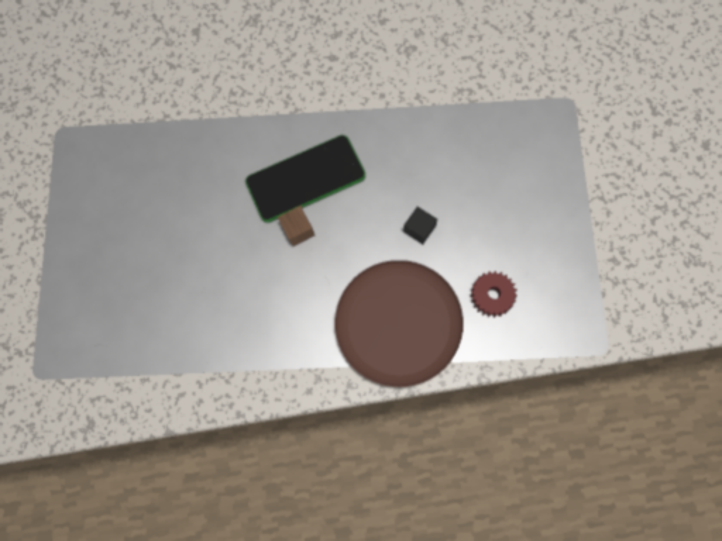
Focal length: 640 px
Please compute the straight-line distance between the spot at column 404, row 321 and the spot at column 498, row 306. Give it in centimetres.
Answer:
10.8
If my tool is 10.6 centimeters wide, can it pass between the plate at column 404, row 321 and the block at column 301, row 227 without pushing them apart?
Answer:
no
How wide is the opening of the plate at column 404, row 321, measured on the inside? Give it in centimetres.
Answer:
14.5
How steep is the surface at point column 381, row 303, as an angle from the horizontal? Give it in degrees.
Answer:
0
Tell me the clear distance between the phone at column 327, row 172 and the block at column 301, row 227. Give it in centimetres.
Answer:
0.8
